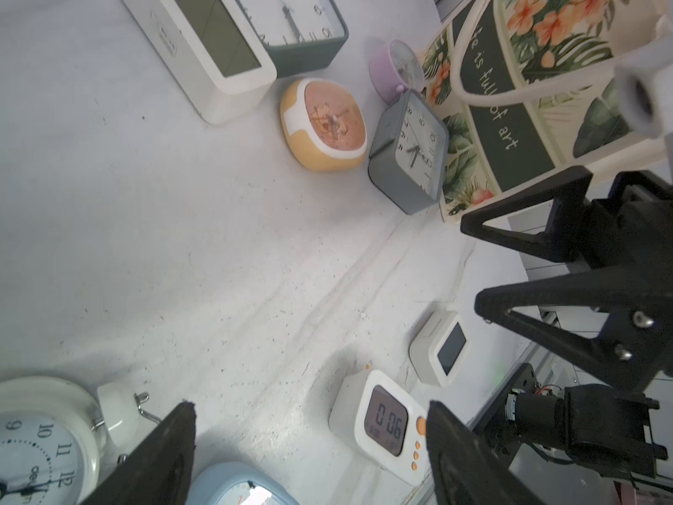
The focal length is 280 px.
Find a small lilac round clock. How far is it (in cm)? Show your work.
Pixel: (397, 66)
Edge pixels: (384, 42), (403, 92)
Apparent size = sqrt((403 - 384)^2 + (92 - 42)^2) = 53 px
Physical size: about 7.5 cm
Depth = focal length * physical size / apparent size = 280 * 7.5 / 53 = 39.6 cm
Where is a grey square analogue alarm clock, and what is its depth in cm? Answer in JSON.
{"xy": [408, 153], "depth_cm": 36.5}
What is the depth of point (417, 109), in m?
0.400
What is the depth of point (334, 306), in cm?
30.0
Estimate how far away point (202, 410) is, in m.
0.212
